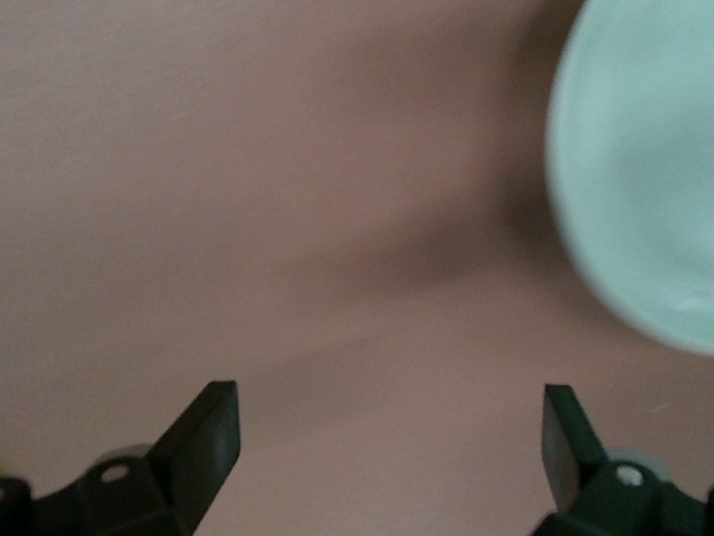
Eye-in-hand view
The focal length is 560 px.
Q: Compute the x-y correction (tool frame, no approach) needed to point the gripper at the green plate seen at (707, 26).
[A] 11 cm to the right / 12 cm up
[B] 11 cm to the left / 12 cm up
[C] 11 cm to the right / 12 cm down
[D] 11 cm to the left / 12 cm down
A: [A]
Q: Question for the scene: gripper goes 12 cm ahead in its facing direction — is the green plate still beyond it?
[A] Yes
[B] No
A: [B]
